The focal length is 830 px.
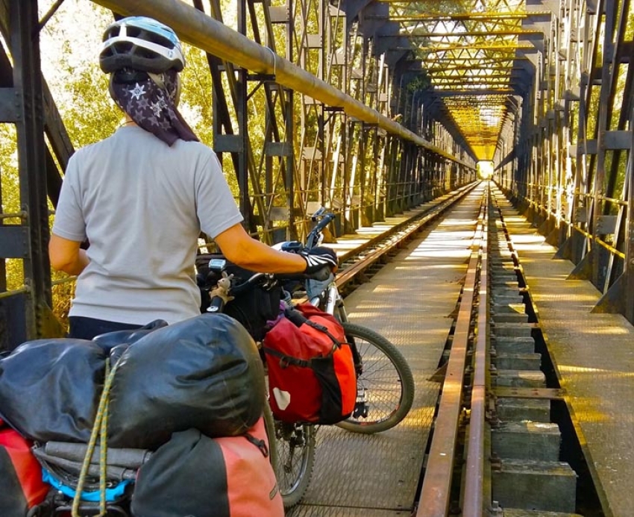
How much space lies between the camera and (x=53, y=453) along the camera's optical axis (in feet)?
5.82

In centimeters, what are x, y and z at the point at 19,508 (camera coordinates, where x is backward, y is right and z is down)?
(-173, -62, 52)

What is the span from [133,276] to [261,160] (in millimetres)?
9818

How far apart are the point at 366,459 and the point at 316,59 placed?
29.8m

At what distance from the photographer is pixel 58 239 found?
248 centimetres

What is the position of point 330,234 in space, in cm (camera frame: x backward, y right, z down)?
(-1795, 28, -52)

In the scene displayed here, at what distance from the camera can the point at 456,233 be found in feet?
73.6

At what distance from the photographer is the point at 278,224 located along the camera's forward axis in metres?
24.0

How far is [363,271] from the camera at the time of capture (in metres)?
12.3

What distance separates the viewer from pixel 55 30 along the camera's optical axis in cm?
2647

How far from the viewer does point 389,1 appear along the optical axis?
24.8m

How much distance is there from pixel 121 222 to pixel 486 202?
138ft

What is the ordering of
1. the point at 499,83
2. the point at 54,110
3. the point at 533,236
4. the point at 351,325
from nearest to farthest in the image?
the point at 351,325
the point at 54,110
the point at 533,236
the point at 499,83

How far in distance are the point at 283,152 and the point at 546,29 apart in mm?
18606

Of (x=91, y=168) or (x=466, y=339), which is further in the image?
(x=466, y=339)

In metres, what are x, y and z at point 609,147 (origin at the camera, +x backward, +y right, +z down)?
(-9.63, 3.40, -1.30)

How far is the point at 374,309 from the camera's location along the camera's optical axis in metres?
9.27

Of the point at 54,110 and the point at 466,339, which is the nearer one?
the point at 54,110

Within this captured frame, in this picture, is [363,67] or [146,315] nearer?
[146,315]

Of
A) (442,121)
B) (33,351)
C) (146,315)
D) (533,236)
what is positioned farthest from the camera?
(442,121)

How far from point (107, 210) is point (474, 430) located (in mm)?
2700

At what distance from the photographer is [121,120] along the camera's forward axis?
27.8 m

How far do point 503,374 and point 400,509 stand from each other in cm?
266
